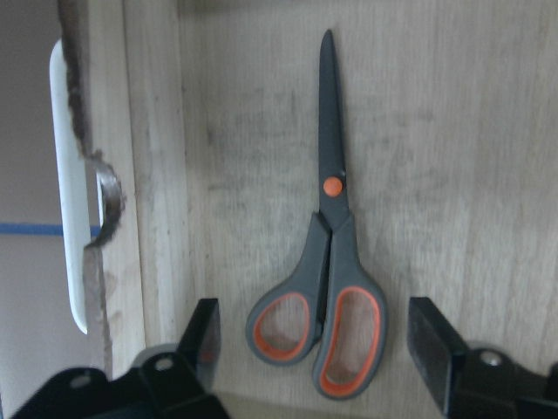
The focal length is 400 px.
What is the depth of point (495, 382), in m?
0.094
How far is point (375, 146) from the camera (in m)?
0.214
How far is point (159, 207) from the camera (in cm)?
21.1
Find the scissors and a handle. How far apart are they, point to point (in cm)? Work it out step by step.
Scissors: pixel (293, 316), depth ≈ 23.3 cm
Handle: pixel (355, 327), depth ≈ 22.7 cm
Gap in the image plane ≈ 3.5 cm
Depth gap = 23.3 - 22.7 = 0.6 cm
Straight-line distance = sqrt(gap in the image plane^2 + depth gap^2) = sqrt(3.5^2 + 0.6^2) = 3.6 cm
